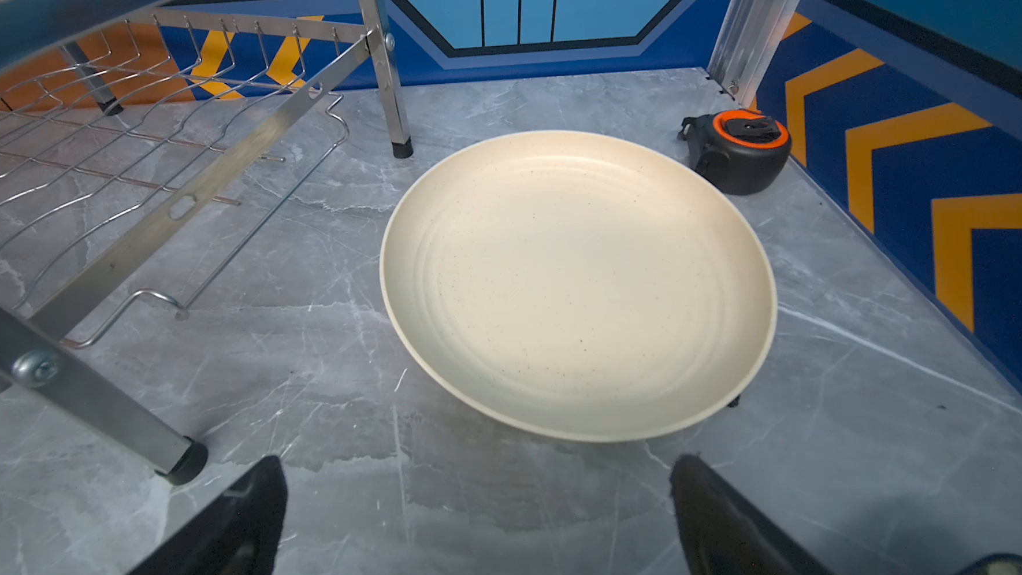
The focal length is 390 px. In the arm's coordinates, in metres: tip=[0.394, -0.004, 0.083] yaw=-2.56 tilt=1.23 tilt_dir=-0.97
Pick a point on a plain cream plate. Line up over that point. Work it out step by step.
Plain cream plate: pixel (578, 274)
Spot straight below the gripper: (482, 537)
Gap right in the image ≈ 0.056 m
Gap up in the image ≈ 0.116 m
Image right, in the arm's axes = (cos(yaw), sin(yaw)) = (cos(-2.56), sin(-2.56)) = (-0.836, -0.549)
Image up, in the arm's axes = (-sin(yaw), cos(yaw)) = (0.549, -0.836)
Move = gap right × image right + gap up × image up = 0.056 × (-0.836, -0.549) + 0.116 × (0.549, -0.836) = (0.017, -0.128) m
New position = tip + move = (0.394, -0.004) + (0.017, -0.128) = (0.411, -0.132) m
Distance to move = √(0.017² + (-0.128)²) = 0.129 m
Lined up before the move (within 0.02 m)? 0.129 ≥ 0.02, so no
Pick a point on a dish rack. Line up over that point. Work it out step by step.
Dish rack: pixel (73, 166)
Spot straight below the gripper: (482, 537)
Gap right in the image ≈ -0.336 m
Gap up in the image ≈ 0.244 m
Image right, in the arm's axes = (cos(yaw), sin(yaw)) = (cos(-2.56), sin(-2.56)) = (-0.836, -0.549)
Image up, in the arm's axes = (-sin(yaw), cos(yaw)) = (0.549, -0.836)
Move = gap right × image right + gap up × image up = -0.336 × (-0.836, -0.549) + 0.244 × (0.549, -0.836) = (0.415, -0.020) m
New position = tip + move = (0.394, -0.004) + (0.415, -0.020) = (0.809, -0.024) m
Distance to move = √(0.415² + (-0.020)²) = 0.415 m
Lined up before the move (within 0.02 m)? 0.415 ≥ 0.02, so no
